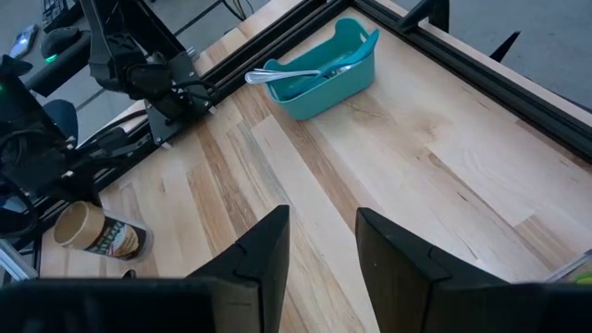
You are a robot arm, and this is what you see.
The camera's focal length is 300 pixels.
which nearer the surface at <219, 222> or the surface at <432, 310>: the surface at <432, 310>
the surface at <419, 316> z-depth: 6 cm
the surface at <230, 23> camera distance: 241 cm
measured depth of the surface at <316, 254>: 35 cm
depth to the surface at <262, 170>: 44 cm
